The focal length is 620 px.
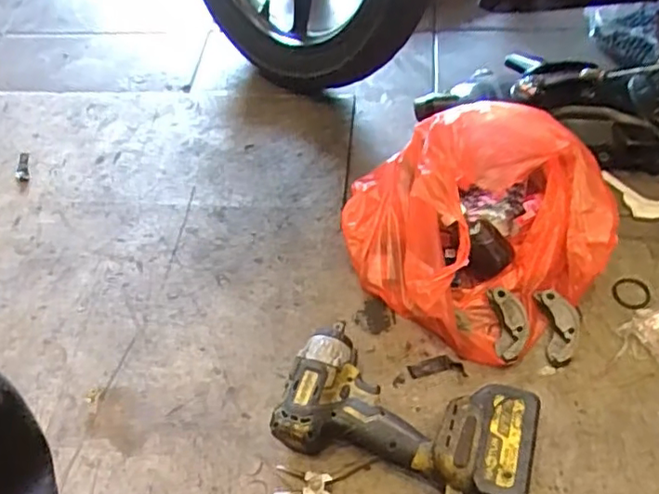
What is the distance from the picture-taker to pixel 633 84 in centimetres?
88.6

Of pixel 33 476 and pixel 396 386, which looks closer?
pixel 33 476

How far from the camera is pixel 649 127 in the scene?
86.8cm

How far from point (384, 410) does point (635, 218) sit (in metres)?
0.45

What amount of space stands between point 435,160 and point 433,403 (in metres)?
0.28

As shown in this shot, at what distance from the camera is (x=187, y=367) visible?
2.466 ft

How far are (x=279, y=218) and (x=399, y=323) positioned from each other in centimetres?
23.2

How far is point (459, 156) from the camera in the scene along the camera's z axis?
0.75 m

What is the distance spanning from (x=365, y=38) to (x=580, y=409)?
54.9cm

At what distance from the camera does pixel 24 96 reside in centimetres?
108.2

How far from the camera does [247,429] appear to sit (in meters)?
0.70

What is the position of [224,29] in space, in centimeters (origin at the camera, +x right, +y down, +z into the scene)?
(-19.6, -40.6, 116.2)

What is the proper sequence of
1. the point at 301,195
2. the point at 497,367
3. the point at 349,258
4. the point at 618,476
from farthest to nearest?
the point at 301,195 → the point at 349,258 → the point at 497,367 → the point at 618,476

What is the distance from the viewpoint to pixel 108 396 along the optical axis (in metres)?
0.74

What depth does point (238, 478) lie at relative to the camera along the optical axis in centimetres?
66.5

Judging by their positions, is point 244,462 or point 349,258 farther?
point 349,258

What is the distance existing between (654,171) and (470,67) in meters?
0.39

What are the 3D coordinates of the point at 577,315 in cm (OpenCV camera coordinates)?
(29.4, 8.1, 73.8)

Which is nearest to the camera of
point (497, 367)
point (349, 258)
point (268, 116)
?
point (497, 367)

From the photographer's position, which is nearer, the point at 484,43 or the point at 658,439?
the point at 658,439

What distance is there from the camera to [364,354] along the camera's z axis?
2.439 ft

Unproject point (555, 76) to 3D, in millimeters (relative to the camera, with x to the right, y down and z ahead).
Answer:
(319, -241, 879)

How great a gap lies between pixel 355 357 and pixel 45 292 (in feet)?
1.42
